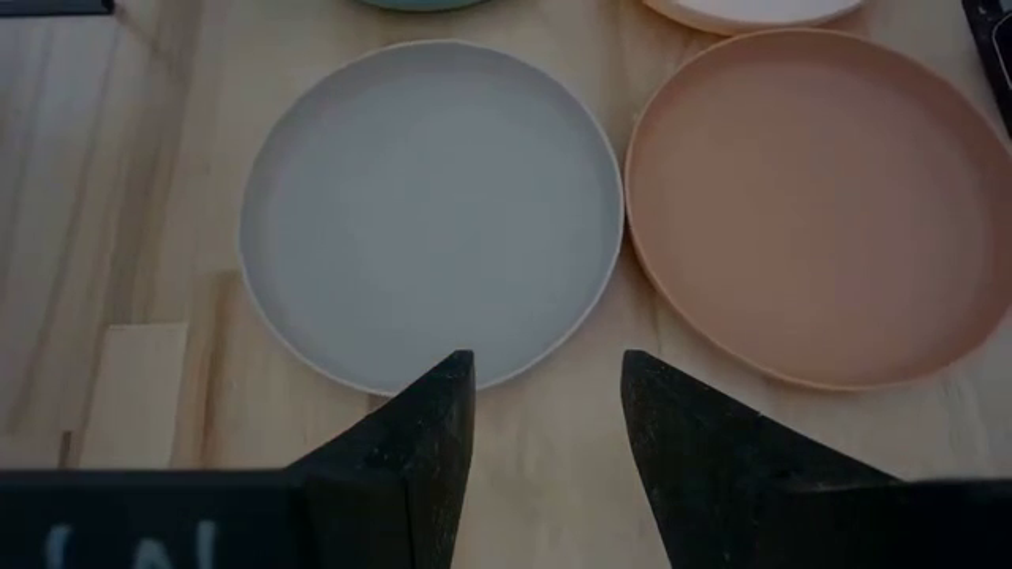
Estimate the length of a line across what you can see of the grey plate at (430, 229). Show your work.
Real size ≈ 18.9 cm
Edges: (241, 231), (622, 200)
Apparent size = √((622 − 241)² + (231 − 200)²) = 382 px
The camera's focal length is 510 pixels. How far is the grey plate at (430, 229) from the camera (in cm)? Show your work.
Distance from the camera = focal length × real size ÷ apparent size = 510 × 18.9 ÷ 382 = 25.2 cm
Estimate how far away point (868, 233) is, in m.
0.25
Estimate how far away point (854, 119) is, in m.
0.27
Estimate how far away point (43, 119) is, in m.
0.28
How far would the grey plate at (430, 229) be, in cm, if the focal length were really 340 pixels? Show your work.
Distance from the camera = focal length × real size ÷ apparent size = 340 × 18.9 ÷ 382 = 16.8 cm
